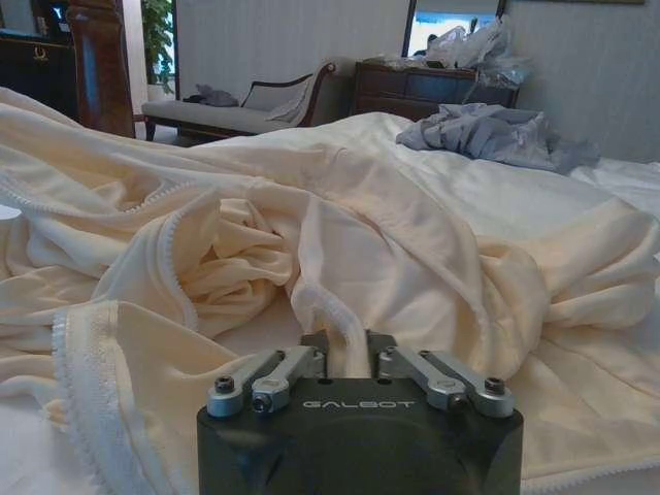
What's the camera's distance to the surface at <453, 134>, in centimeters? roughly 99 cm
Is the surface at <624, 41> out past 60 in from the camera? yes
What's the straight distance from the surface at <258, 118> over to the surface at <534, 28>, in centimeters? roughly 217 cm
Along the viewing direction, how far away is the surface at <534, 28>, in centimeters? roughly 291 cm
